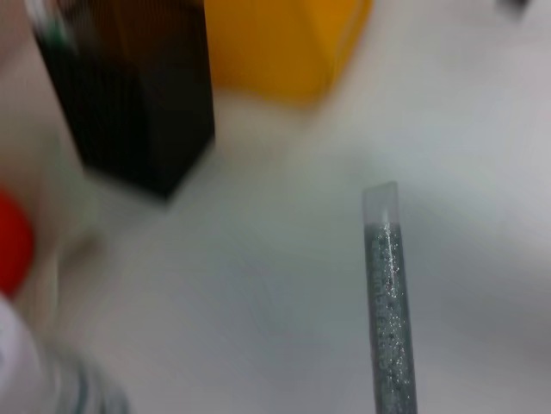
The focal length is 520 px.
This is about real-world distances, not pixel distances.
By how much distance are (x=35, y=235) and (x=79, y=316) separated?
2.39 inches

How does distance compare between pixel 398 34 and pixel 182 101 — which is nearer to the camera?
pixel 182 101

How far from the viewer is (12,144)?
359 millimetres

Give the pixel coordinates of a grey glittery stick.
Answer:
(389,302)

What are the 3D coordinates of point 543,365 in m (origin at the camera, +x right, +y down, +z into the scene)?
(0.149, 0.085, 0.288)

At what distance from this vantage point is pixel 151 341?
0.963 feet

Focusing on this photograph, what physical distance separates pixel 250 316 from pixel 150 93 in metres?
0.138

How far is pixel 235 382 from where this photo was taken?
282 mm

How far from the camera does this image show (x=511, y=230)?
328 millimetres

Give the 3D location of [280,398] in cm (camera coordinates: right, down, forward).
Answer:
(0.5, 9.9, 27.8)

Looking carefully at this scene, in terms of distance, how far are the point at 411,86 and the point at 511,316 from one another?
0.574 ft

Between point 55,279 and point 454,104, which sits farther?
point 454,104

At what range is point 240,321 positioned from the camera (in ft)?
0.983

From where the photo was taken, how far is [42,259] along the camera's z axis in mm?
317

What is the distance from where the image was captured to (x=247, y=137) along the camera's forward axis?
14.35 inches

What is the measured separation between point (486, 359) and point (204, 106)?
23.2cm

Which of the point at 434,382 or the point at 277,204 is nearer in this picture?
the point at 434,382

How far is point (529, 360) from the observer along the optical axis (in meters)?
0.289
